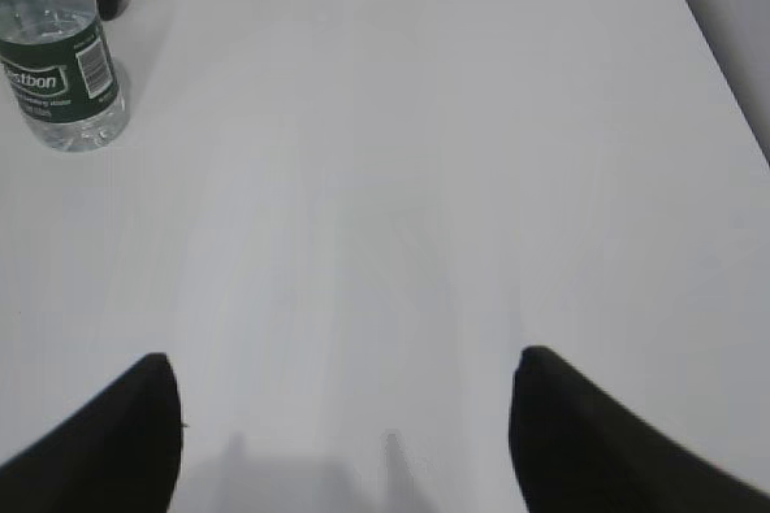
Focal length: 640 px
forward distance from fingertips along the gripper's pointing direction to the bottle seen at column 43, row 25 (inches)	10.0
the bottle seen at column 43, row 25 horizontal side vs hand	left
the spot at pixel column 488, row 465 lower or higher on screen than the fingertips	lower
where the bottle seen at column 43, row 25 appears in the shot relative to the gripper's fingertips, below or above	above
